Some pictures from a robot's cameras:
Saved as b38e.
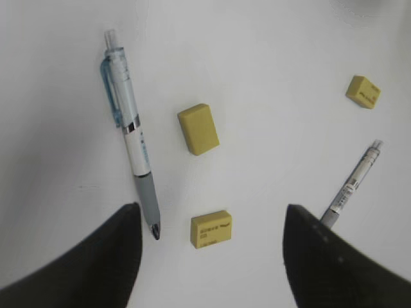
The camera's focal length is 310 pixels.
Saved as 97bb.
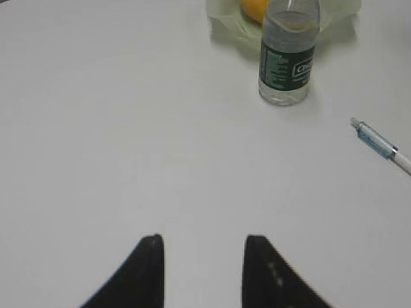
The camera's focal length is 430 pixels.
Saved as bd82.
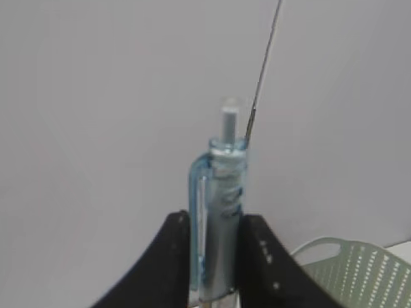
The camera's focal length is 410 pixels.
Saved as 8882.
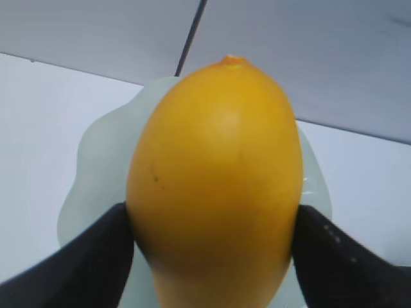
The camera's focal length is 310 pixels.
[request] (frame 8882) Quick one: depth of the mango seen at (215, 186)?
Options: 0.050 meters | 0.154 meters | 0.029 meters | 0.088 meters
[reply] 0.088 meters
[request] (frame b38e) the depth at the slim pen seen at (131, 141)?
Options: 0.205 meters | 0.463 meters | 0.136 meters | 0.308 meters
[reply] 0.205 meters
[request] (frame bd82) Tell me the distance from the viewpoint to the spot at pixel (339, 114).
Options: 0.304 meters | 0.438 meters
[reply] 0.438 meters
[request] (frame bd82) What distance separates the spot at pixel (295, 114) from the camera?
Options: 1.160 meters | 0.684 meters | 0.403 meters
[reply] 0.403 meters
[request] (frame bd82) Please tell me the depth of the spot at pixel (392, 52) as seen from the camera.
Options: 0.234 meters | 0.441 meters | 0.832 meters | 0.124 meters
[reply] 0.441 meters
